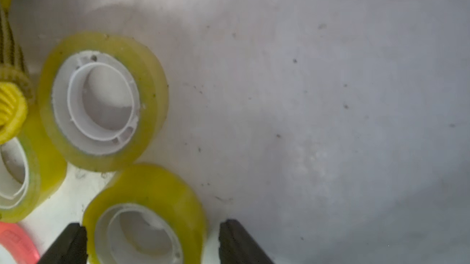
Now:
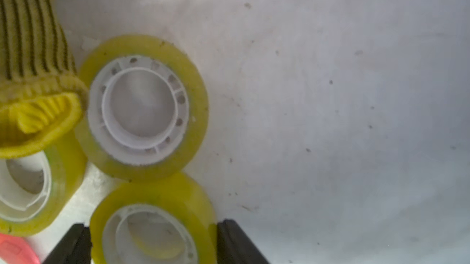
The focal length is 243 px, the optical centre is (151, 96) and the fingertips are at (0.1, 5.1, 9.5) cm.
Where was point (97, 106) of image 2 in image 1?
[64, 102]
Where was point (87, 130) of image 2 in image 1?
[54, 124]
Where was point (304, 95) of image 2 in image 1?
[267, 77]
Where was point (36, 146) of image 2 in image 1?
[3, 136]
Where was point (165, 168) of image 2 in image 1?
[124, 156]
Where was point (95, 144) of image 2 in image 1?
[62, 138]
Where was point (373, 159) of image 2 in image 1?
[354, 141]
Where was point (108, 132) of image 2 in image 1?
[76, 126]
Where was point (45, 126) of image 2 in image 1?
[8, 118]
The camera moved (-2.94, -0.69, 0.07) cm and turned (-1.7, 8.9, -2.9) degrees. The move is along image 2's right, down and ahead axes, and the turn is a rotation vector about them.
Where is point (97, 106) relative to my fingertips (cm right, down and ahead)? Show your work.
In image 1: (64, 102)
Lens distortion: small
Corrected for the turn = (64, 102) rotated by (1.7, -8.9, 2.9) degrees = (19, 89)
Shift in x = 19 - 97 = -78 px
Pixels from centre = 19 - 151 = -132 px
Depth = (focal length × move right - pixels from centre × move ahead) / shift = (243 × (-2.94) - (-132) × 0.07) / (-78) = (-714.42 - (-9.24)) / (-78) = -705.18 / (-78) = 9.0 cm
Right of the camera = (x - centre x) × depth / focal length = (97 - 151) × 9.0 / 243 = -2.0 cm
Down from the camera = (y - centre y) × depth / focal length = (106 - 96) × 9.0 / 243 = 0.4 cm
From the fingertips = (right, down, depth) - fingertips = (-2.0, 0.4, 9.0) - (0.1, 5.1, 9.5) = (-2.1, -4.7, -0.5) cm
Between the fingers? no
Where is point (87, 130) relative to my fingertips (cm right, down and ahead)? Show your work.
In image 1: (54, 124)
Lens distortion: small
Corrected for the turn = (54, 124) rotated by (1.7, -8.9, 2.9) degrees = (6, 112)
Shift in x = 6 - 87 = -81 px
Pixels from centre = 6 - 151 = -145 px
Depth = (focal length × move right - pixels from centre × move ahead) / shift = (243 × (-2.94) - (-145) × 0.07) / (-81) = (-714.42 - (-10.15)) / (-81) = -704.27 / (-81) = 8.7 cm
Right of the camera = (x - centre x) × depth / focal length = (87 - 151) × 8.7 / 243 = -2.3 cm
Down from the camera = (y - centre y) × depth / focal length = (130 - 96) × 8.7 / 243 = 1.2 cm
From the fingertips = (right, down, depth) - fingertips = (-2.3, 1.2, 8.7) - (0.1, 5.1, 9.5) = (-2.4, -3.9, -0.8) cm
Between the fingers? no
